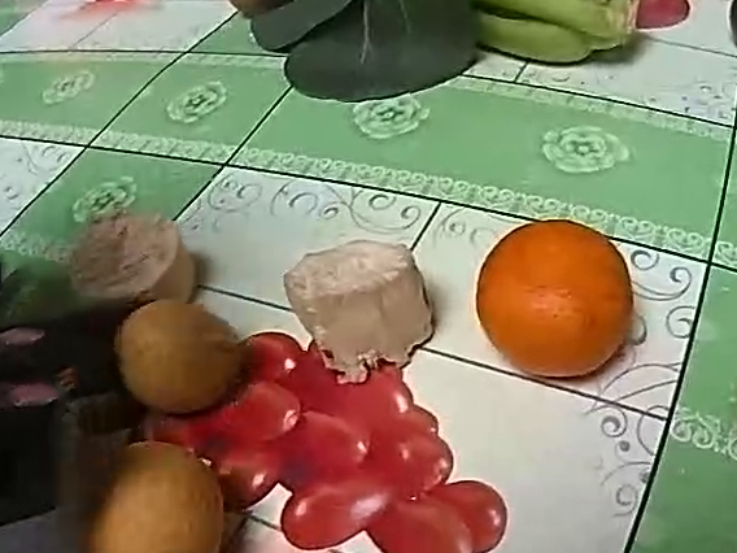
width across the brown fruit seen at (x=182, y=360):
25 mm
